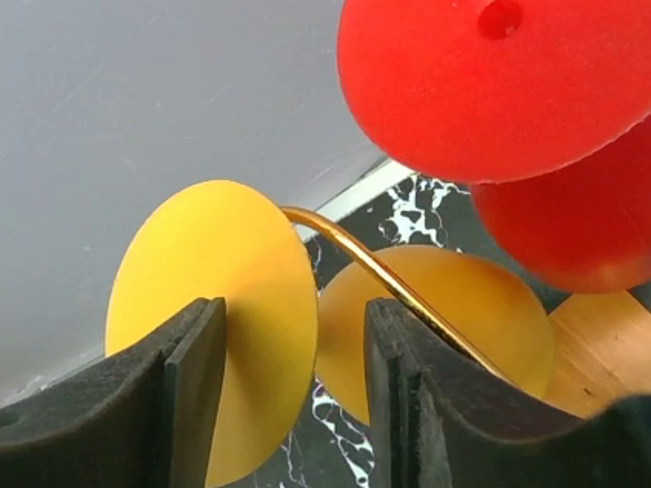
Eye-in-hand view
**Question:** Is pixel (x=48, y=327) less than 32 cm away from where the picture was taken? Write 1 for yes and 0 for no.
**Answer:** 0

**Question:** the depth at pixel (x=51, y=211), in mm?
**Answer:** Approx. 433 mm

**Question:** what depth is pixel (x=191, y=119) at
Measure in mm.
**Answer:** Approx. 407 mm

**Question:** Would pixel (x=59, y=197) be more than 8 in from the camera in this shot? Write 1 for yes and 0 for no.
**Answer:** 1

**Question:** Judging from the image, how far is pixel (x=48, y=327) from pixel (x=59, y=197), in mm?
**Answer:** Approx. 193 mm

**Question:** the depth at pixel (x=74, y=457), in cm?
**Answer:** Approx. 5.9 cm

